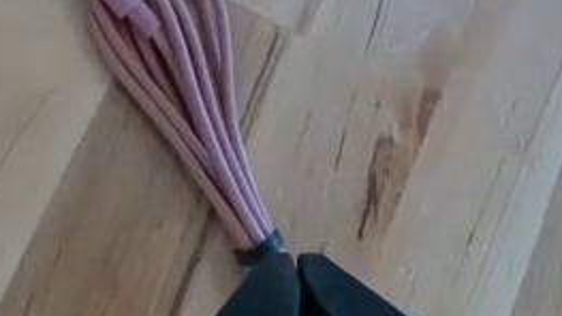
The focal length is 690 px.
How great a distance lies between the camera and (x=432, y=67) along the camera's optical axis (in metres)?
0.21

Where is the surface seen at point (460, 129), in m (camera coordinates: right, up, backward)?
(0.053, 0.009, -0.211)

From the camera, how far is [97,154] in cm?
18.4

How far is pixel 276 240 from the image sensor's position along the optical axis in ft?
0.61

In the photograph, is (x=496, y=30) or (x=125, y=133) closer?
(x=125, y=133)

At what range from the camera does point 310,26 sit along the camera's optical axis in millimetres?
204

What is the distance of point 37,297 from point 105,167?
0.125 ft

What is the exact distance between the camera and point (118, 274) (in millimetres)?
181

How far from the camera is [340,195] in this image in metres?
0.20

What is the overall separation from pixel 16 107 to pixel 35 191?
0.02 metres

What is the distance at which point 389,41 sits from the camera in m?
0.21

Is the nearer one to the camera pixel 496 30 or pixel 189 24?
pixel 189 24

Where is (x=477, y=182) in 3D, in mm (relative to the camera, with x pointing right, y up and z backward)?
(58, -7, -210)

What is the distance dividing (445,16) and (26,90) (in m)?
0.13

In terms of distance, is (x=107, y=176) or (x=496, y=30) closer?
(x=107, y=176)

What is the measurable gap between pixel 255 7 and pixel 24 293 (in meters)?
0.10

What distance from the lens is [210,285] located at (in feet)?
0.61

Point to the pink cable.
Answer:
(184, 77)
